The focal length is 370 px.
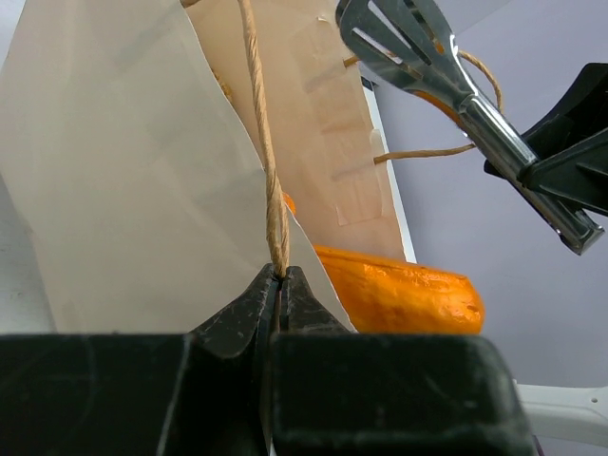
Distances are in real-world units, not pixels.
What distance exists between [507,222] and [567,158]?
0.636 metres

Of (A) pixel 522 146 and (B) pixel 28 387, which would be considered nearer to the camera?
(B) pixel 28 387

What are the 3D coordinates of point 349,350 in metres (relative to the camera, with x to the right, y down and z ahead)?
(0.005, 0.010, 0.033)

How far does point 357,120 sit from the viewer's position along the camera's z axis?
9.78 inches

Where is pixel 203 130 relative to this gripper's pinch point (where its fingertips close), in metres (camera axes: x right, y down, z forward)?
(-0.038, -0.064, 0.024)

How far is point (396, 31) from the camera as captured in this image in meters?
0.184

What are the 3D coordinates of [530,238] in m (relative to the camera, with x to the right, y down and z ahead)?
(0.488, 0.015, 0.771)

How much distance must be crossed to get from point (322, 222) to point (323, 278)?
0.316ft

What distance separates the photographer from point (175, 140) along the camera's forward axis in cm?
18.2

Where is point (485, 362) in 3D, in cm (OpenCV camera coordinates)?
(1.7, 1.2, 3.3)

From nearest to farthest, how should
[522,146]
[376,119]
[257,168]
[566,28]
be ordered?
[257,168]
[522,146]
[566,28]
[376,119]

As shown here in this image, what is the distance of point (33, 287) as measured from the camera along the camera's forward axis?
34.0 centimetres

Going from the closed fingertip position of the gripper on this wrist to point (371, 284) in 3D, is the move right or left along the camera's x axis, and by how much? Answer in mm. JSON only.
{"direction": "right", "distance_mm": 43}

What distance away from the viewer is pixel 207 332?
0.080 meters

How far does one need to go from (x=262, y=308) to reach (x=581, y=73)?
0.328 m

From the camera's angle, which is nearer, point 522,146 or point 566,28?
point 522,146

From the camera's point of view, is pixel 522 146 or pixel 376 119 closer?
pixel 522 146

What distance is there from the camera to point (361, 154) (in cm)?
25.0

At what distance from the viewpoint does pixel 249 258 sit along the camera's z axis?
17.8 centimetres

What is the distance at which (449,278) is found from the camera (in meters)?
0.200

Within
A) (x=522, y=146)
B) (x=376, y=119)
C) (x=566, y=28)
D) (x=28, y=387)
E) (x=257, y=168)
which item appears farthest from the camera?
(x=376, y=119)

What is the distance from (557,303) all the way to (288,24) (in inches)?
29.73

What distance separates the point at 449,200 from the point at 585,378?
439mm

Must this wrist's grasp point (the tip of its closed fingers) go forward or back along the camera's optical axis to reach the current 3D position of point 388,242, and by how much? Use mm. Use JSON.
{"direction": "forward", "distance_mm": 94}

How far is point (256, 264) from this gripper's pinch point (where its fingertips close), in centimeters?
3.0

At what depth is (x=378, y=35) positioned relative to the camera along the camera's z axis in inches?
7.05

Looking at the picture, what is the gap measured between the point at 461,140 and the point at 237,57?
2.409 feet
